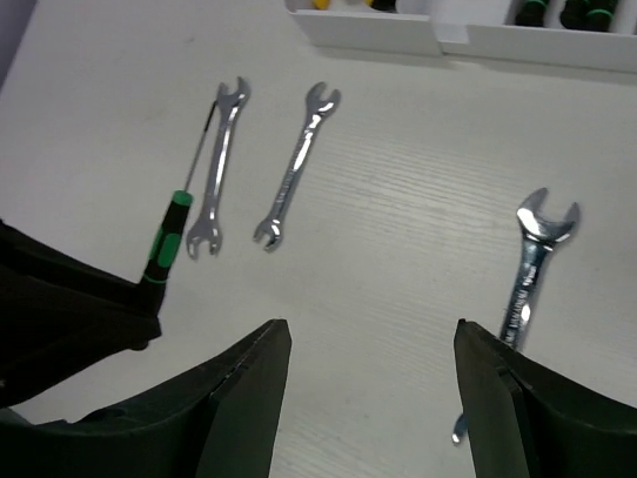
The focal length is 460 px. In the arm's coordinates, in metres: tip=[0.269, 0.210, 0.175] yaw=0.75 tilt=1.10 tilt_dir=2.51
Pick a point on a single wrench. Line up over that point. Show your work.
Single wrench: at (532, 274)
Going straight down, the gripper lands at: (465, 348)
Offset right in the image: about 0.046 m
Offset up in the image: about 0.047 m
Image right, in the arm's axes = (cos(yaw), sin(yaw)) = (cos(0.75), sin(0.75)) = (0.732, 0.682)
Image up, in the arm's axes = (-sin(yaw), cos(yaw)) = (-0.682, 0.732)
Move = offset right * image right + offset up * image up = 0.046 * (0.732, 0.682) + 0.047 * (-0.682, 0.732) = (0.002, 0.066) m
Target = tip + move = (0.269, 0.210) + (0.002, 0.066) = (0.271, 0.276) m
Length of the move = sqrt(0.002^2 + 0.066^2) = 0.066 m
Lined up before moving (within 0.02 m)? 0.066 >= 0.02, so no
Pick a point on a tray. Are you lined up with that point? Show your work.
Tray: at (386, 33)
Going straight down, the gripper lands at: (465, 348)
Offset right in the image: about -0.045 m
Offset up in the image: about 0.238 m
Image right, in the arm's axes = (cos(yaw), sin(yaw)) = (cos(0.75), sin(0.75)) = (0.732, 0.682)
Image up, in the arm's axes = (-sin(yaw), cos(yaw)) = (-0.682, 0.732)
Move = offset right * image right + offset up * image up = -0.045 * (0.732, 0.682) + 0.238 * (-0.682, 0.732) = (-0.195, 0.144) m
Target = tip + move = (0.269, 0.210) + (-0.195, 0.144) = (0.074, 0.354) m
Length of the move = sqrt((-0.195)^2 + 0.144^2) = 0.242 m
Lined up (within 0.02 m)? 0.242 >= 0.02, so no
